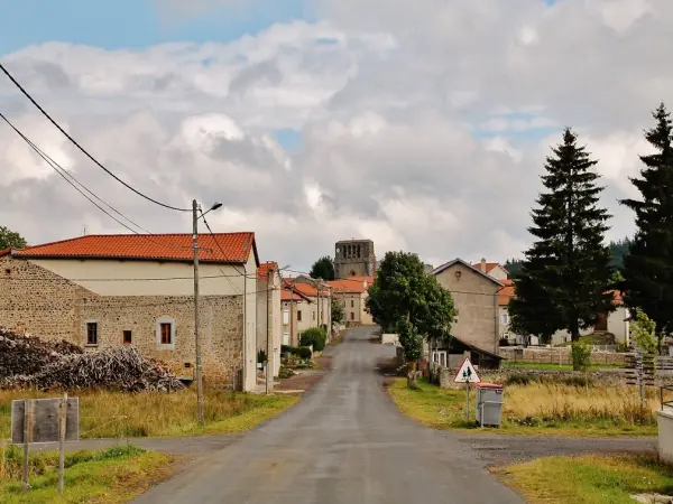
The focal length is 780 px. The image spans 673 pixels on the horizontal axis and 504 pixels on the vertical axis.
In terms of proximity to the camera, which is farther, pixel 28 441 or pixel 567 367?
pixel 567 367

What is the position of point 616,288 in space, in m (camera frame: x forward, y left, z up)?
(53.09, -19.03, -2.48)

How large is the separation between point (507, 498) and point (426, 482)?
2.01m

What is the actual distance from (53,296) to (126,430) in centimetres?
2259

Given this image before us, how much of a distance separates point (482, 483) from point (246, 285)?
107 feet

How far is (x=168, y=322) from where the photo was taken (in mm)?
44875

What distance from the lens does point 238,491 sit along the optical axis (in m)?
13.5

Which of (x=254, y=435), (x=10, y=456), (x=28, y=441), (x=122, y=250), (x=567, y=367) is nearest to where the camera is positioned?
(x=28, y=441)

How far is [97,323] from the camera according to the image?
1785 inches

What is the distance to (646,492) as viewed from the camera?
1376cm

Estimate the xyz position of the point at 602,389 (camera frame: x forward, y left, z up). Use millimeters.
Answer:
(37031, -12634, -6517)

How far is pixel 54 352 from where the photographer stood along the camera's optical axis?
42625 millimetres

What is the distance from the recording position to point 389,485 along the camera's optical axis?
14070mm

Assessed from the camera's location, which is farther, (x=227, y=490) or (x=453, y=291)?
(x=453, y=291)

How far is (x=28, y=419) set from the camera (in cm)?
1278

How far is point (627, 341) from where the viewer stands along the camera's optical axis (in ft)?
254

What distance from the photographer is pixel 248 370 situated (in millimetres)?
46156

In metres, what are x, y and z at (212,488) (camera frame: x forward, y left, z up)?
(13.84, 2.20, -4.20)

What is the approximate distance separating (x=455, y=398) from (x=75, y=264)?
907 inches

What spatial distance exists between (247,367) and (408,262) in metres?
17.7

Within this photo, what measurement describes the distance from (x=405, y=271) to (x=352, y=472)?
42.5 m

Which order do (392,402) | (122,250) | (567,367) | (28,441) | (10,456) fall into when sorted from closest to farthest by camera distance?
(28,441) < (10,456) < (392,402) < (122,250) < (567,367)
